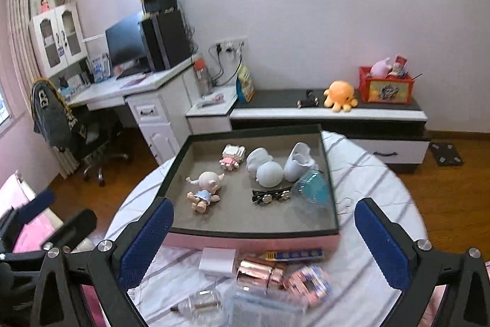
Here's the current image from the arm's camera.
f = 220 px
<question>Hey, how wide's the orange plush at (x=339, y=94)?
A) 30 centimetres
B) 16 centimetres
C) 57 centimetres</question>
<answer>B</answer>
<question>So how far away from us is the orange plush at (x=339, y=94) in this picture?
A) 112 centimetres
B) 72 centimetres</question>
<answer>A</answer>
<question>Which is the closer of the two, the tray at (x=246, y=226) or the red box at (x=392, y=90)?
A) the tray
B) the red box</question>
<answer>A</answer>
